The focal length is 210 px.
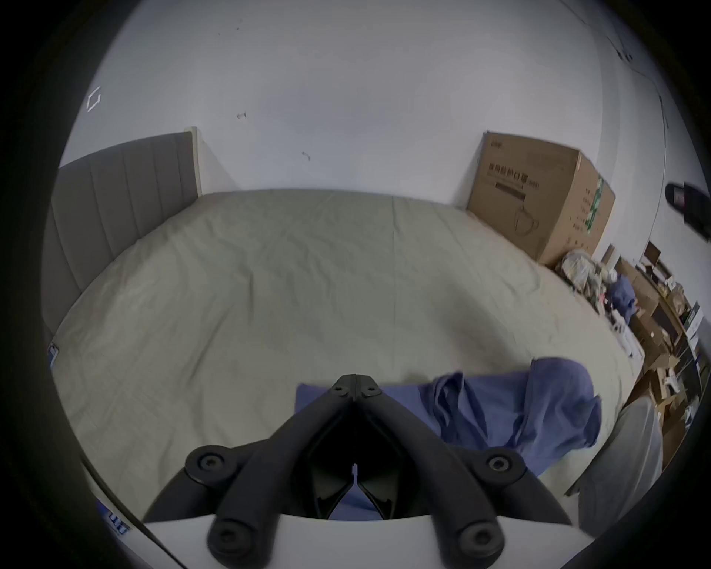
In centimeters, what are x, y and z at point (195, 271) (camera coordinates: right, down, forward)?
(-33.0, -2.9, 35.0)

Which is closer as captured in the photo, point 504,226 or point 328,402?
point 328,402

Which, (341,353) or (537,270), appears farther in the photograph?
(537,270)

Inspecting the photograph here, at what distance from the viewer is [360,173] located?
0.949 meters

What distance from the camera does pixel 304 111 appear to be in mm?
727

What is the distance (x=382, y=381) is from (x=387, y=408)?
0.554 ft

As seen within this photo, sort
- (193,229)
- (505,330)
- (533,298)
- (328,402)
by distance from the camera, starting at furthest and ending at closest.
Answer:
(193,229) > (533,298) > (505,330) > (328,402)

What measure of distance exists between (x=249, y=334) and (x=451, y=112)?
4.069 ft

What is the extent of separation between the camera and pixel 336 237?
0.519 metres

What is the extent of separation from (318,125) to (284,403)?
104.9 cm

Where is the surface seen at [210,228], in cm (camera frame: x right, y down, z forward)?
(-43.3, -16.9, 51.3)

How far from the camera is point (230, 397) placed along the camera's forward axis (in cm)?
18.6

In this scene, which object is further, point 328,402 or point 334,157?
point 334,157

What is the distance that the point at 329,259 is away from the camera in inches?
16.93

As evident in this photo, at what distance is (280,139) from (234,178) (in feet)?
1.018

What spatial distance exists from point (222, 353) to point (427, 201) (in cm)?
110.3

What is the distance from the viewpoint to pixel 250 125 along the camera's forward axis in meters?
0.724

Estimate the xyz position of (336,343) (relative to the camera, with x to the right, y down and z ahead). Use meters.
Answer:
(-0.026, 0.077, 0.270)

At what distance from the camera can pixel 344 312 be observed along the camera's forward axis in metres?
0.317

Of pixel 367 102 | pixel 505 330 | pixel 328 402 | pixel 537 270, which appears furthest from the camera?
pixel 367 102

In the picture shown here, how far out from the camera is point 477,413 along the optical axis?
18.1 cm

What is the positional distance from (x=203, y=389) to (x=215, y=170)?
1104 millimetres

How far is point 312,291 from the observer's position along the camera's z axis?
347mm
